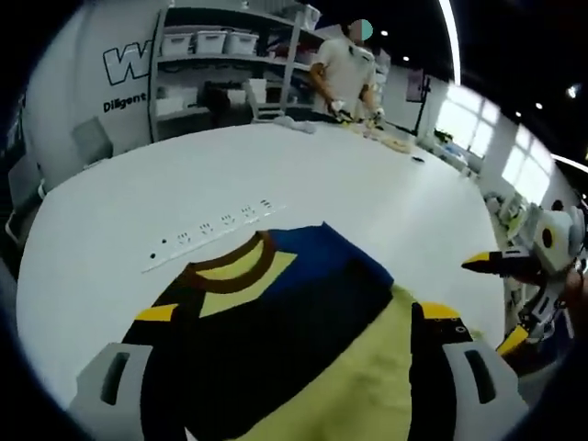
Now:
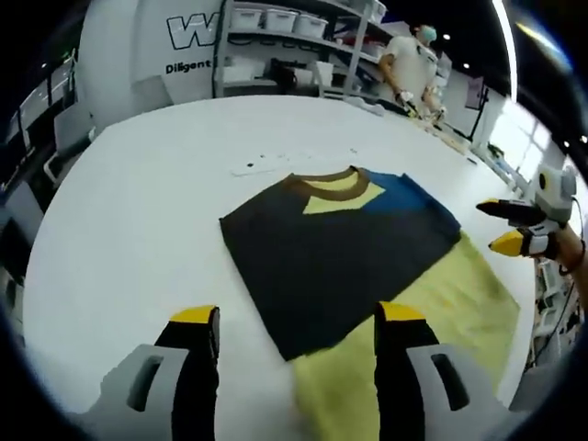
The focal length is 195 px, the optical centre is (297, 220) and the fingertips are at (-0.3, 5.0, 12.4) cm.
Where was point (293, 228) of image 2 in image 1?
[191, 337]
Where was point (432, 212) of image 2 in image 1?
[356, 271]
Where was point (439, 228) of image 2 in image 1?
[364, 291]
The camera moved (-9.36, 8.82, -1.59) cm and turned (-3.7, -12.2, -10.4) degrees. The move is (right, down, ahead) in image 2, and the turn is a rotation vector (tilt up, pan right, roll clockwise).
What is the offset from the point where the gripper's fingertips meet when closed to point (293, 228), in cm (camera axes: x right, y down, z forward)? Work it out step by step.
Match in image 1: (191, 337)
Lens distortion: too large to triangulate
Estimated depth ≈ 20.7 cm
Right of the camera = (x − centre x) × depth / focal length = (293 − 297) × 20.7 / 195 = -0.4 cm
Down from the camera = (y − centre y) × depth / focal length = (228 − 220) × 20.7 / 195 = 0.8 cm
Offset = (right, down, depth) − fingertips = (-0.4, 0.8, 20.7) − (-0.3, 5.0, 12.4) = (-0.1, -4.2, 8.3) cm
Between the fingers? no
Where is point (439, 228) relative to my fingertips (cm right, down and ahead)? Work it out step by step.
Match in image 1: (364, 291)
Lens distortion: too large to triangulate
Estimated depth ≈ 23.8 cm
Right of the camera ≈ 21.4 cm
Down from the camera ≈ 1.2 cm
Offset = (right, down, depth) − fingertips = (21.4, 1.2, 23.8) − (-0.3, 5.0, 12.4) = (21.7, -3.8, 11.4) cm
Between the fingers? no
